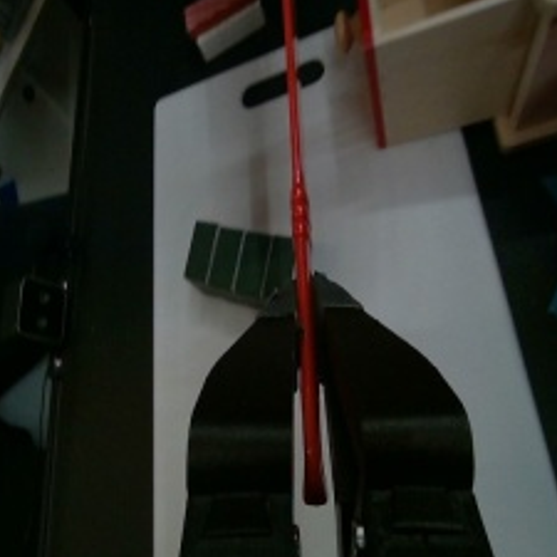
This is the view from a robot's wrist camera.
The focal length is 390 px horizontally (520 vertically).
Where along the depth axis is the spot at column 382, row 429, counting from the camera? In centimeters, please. 7.2
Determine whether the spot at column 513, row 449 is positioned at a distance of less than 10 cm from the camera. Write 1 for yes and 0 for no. 0
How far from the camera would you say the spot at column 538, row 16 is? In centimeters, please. 22.1
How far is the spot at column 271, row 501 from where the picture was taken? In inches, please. 2.8
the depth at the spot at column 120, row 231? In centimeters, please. 36.2
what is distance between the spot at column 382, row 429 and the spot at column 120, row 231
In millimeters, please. 340
